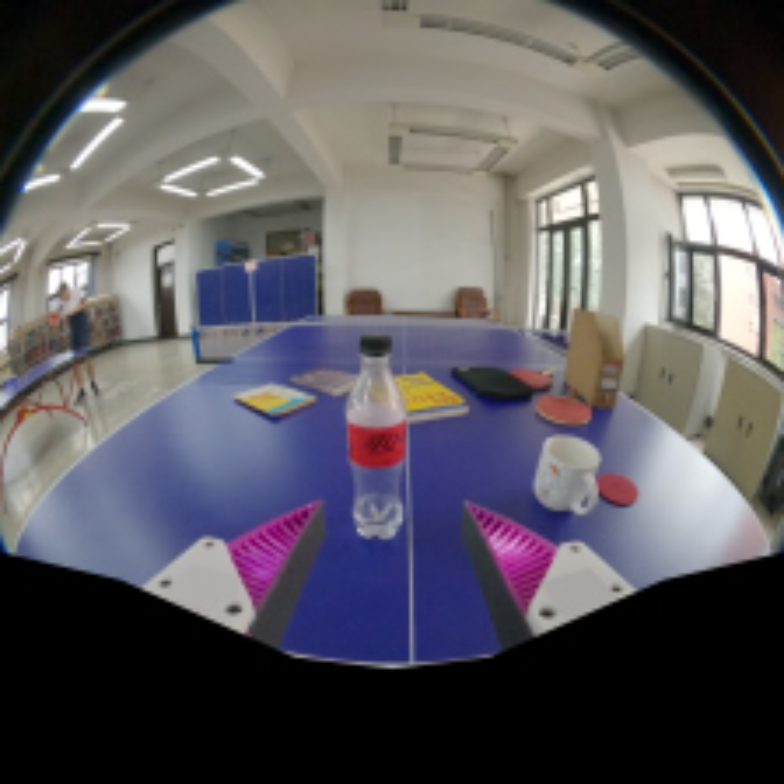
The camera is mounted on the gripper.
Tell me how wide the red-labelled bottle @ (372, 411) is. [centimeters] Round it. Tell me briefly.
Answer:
Width-wise, the red-labelled bottle @ (372, 411) comes in at 6 cm.
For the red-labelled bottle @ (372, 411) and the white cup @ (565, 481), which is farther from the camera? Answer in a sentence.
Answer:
As for the red-labelled bottle @ (372, 411) and the white cup @ (565, 481), the farther away is the white cup.
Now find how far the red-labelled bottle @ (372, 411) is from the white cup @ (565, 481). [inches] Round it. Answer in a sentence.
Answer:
The 3D distance between the white cup @ (565, 481) and the red-labelled bottle @ (372, 411) comes to 11 in.
